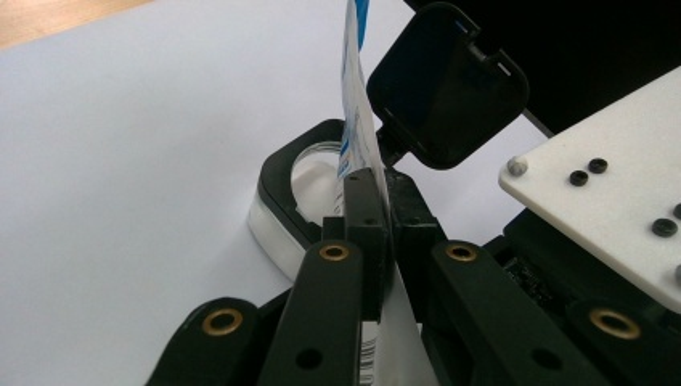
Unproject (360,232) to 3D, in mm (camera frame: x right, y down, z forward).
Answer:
(5, 9, 83)

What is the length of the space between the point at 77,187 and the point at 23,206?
0.096 ft

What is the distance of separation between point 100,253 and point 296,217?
13.4cm

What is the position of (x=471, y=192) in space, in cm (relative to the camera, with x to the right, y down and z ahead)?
(12.6, -0.1, 33.7)

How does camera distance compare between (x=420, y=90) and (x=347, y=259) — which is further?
(x=420, y=90)

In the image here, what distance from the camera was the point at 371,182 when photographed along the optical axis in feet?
0.370

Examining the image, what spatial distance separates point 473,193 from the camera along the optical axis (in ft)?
1.104

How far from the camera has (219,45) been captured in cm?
31.0

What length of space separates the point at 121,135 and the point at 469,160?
1.008 feet

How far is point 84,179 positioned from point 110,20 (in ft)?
0.477

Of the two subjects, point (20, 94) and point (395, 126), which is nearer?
point (395, 126)

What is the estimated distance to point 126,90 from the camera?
264 millimetres

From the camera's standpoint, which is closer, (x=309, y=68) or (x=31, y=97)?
(x=31, y=97)

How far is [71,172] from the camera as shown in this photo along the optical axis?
9.00 inches

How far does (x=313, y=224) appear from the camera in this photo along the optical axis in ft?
0.595

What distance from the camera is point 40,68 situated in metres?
0.250

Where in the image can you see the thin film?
(354, 121)

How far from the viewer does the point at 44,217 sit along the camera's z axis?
0.701 ft
